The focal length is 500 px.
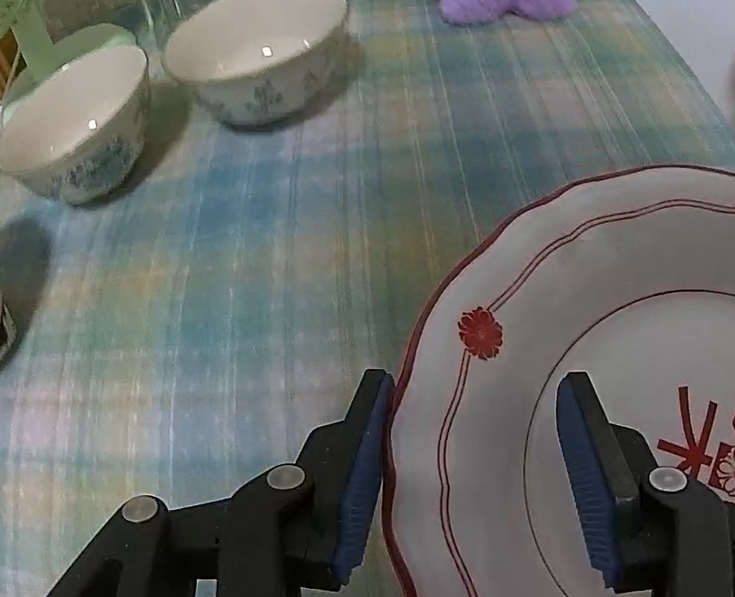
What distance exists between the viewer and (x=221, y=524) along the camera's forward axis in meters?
0.080

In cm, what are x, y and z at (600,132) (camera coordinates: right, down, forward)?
(14.8, -10.7, 28.4)

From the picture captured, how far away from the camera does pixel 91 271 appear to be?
0.941ft

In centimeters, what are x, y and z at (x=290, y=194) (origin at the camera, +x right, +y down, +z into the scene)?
(-4.7, -6.0, 29.1)

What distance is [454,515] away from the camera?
0.333ft

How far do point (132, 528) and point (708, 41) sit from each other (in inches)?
29.89

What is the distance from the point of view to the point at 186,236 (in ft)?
0.941

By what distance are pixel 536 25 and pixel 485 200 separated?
0.205 metres

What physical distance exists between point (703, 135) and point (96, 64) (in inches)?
17.28

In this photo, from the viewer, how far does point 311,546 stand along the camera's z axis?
0.241 feet

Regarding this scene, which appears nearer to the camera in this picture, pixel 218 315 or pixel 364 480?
pixel 364 480

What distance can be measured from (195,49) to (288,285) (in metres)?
0.182

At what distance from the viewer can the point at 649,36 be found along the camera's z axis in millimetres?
337

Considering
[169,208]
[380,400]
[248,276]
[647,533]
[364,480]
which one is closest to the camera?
[647,533]

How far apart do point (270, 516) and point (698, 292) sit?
0.134 m

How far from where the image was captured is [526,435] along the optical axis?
0.123m

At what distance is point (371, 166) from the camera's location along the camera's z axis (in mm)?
293

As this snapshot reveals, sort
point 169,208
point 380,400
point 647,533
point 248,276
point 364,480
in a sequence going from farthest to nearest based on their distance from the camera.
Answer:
point 169,208
point 248,276
point 380,400
point 364,480
point 647,533

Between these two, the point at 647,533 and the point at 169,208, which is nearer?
the point at 647,533

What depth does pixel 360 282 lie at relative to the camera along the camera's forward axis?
254 mm

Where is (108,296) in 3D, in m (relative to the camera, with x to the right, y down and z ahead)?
(-0.158, 0.002, 0.275)

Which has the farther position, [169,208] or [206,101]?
[169,208]

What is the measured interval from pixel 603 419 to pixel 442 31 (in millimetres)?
363
